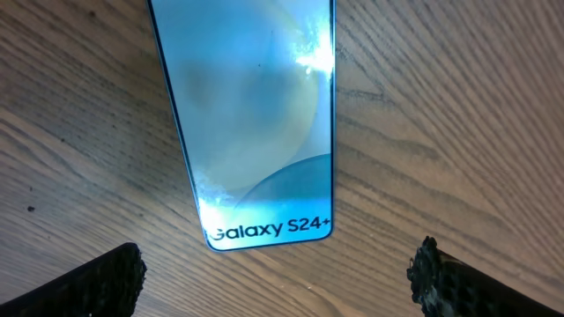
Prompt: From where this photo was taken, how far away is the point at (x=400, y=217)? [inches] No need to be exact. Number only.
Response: 7

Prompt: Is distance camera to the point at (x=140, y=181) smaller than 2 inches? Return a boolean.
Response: false

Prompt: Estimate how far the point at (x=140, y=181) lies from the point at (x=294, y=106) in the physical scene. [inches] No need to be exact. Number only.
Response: 4

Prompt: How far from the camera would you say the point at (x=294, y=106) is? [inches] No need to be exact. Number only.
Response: 5

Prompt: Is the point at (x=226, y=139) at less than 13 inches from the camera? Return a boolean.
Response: true

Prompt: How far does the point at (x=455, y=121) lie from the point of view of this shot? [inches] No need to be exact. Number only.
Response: 6

